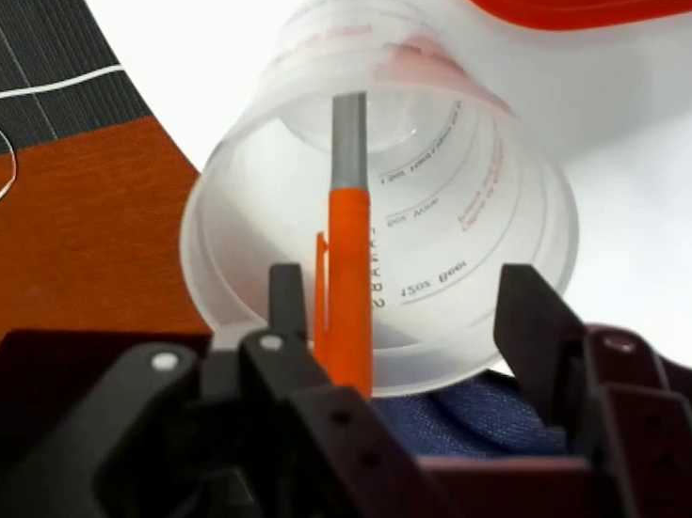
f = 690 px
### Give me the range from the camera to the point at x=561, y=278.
18.7 cm

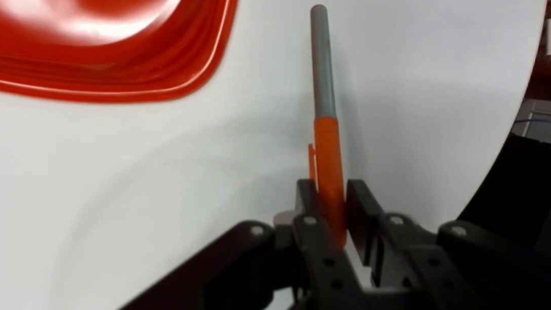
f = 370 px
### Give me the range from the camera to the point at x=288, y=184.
30.3 cm

